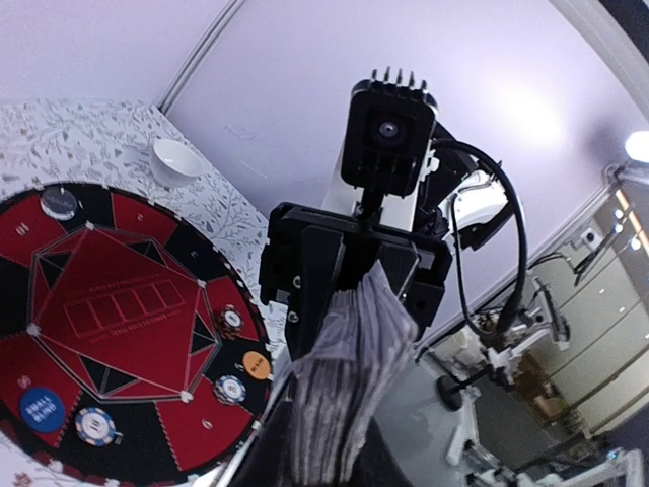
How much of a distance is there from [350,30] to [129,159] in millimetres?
587

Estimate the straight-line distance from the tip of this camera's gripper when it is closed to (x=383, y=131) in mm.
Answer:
108

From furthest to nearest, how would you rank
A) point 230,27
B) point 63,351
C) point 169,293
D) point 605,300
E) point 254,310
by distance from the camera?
point 605,300 → point 230,27 → point 254,310 → point 169,293 → point 63,351

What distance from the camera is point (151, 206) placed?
58.0 cm

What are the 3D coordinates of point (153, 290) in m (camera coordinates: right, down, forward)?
(-0.245, 0.075, 0.460)

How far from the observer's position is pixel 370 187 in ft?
0.501

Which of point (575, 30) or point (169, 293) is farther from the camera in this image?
point (575, 30)

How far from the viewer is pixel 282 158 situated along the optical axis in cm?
87.7

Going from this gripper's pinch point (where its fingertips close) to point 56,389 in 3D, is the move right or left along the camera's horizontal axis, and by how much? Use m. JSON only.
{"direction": "left", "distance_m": 0.278}

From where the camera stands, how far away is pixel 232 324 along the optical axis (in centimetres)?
49.8

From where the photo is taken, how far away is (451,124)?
74.0cm

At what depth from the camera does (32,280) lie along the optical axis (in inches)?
12.50

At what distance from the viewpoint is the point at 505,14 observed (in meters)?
0.622

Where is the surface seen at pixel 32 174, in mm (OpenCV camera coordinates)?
(-457, -103, 409)

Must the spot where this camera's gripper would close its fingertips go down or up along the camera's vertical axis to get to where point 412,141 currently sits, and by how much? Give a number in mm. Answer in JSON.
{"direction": "up", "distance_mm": 93}

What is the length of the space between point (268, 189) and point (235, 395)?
0.597m

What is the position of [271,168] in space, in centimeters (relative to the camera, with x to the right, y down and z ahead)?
(-13.3, -18.5, 89.3)

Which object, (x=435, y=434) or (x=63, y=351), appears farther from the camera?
(x=435, y=434)

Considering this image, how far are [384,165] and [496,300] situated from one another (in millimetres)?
824

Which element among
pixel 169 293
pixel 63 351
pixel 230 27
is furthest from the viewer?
pixel 230 27

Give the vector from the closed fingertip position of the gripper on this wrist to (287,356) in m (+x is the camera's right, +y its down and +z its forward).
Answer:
(-0.059, 0.148, 0.473)

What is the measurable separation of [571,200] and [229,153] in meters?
0.906

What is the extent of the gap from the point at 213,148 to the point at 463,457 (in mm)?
1057

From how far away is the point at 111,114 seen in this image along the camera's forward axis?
0.674 metres

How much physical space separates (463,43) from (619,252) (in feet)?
12.781

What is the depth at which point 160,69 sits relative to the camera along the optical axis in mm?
783
